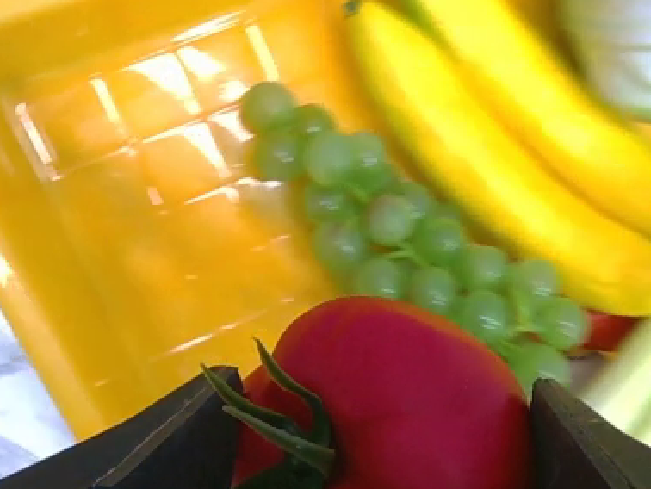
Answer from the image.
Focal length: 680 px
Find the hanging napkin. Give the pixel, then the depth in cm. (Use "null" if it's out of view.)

null

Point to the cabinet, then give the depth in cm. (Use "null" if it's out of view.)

null

